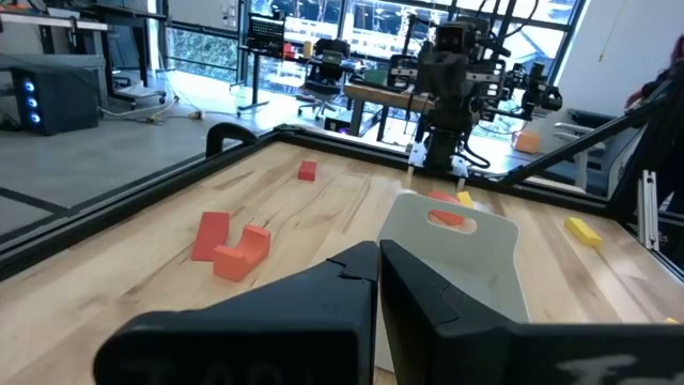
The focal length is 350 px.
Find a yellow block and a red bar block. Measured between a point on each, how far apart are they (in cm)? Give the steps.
Yellow block: at (575, 225), depth ≈ 59.1 cm
Red bar block: at (236, 261), depth ≈ 33.7 cm
Difference in the image plane ≈ 50.2 cm
Depth difference = 59.1 − 33.7 = 25.4 cm
Distance = √(difference in the image plane² + depth difference²) = √(50.2² + 25.4²) = 56.3 cm
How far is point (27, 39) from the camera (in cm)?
313.4
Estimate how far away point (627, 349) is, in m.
0.035
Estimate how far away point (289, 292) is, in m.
0.066
